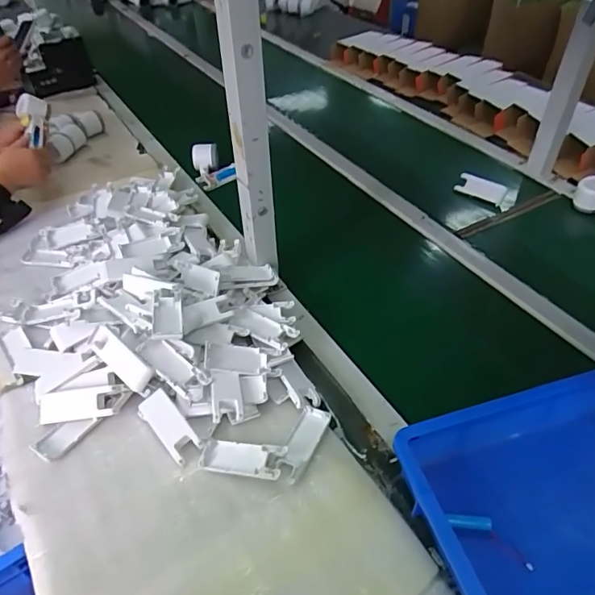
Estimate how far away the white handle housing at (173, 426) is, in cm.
60.6
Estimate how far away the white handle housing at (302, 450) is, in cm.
59.3
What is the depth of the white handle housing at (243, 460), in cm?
57.3
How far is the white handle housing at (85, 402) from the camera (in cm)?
62.7
